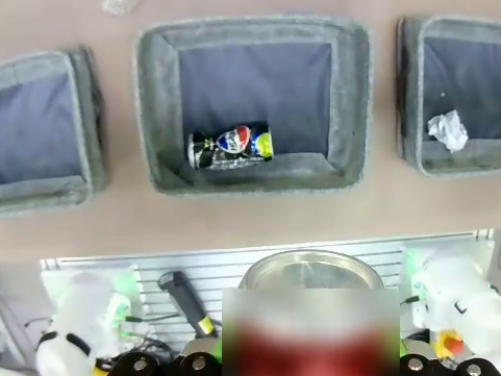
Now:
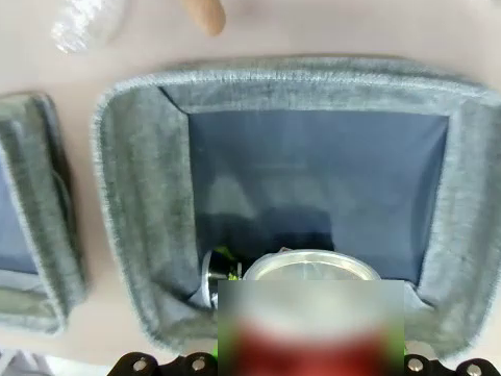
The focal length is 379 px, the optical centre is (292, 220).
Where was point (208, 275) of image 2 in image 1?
[192, 145]
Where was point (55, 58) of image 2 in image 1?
[94, 24]
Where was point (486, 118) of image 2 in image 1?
[353, 41]
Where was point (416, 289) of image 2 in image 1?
[326, 157]
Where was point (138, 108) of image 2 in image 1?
[150, 47]
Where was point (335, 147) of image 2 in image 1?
[265, 66]
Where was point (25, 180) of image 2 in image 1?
[79, 90]
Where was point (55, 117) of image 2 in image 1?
[93, 59]
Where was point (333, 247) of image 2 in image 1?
[269, 129]
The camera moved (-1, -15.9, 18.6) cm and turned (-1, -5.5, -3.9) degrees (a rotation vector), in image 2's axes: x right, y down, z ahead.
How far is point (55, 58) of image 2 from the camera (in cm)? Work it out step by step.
Match in image 1: (94, 24)
Lens distortion: too large to triangulate
Estimated depth ≈ 25.9 cm
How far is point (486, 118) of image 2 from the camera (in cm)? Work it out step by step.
Match in image 1: (353, 41)
Lens distortion: too large to triangulate
Estimated depth ≈ 25.9 cm
